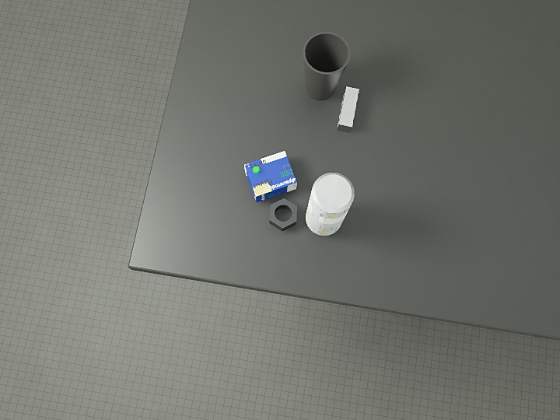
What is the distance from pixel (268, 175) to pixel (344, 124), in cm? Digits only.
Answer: 13.9
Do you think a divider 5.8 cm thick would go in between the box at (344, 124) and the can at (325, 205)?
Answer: yes
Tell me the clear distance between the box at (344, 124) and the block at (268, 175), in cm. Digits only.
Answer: 9.2
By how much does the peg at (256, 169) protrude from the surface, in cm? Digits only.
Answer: 0.7
